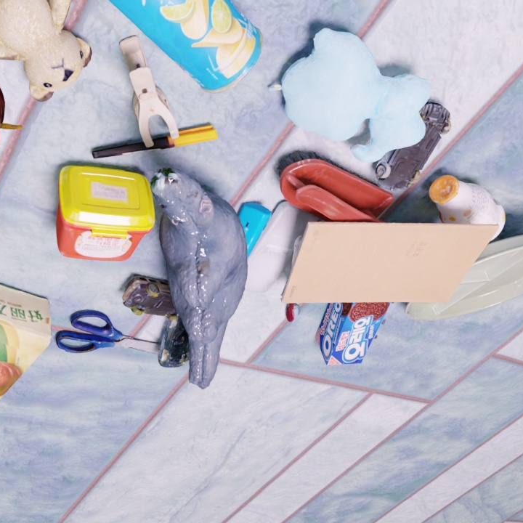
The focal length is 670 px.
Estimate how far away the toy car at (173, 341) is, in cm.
86.0
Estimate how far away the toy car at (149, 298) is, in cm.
79.7
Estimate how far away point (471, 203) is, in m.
0.758
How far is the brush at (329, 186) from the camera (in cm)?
72.1
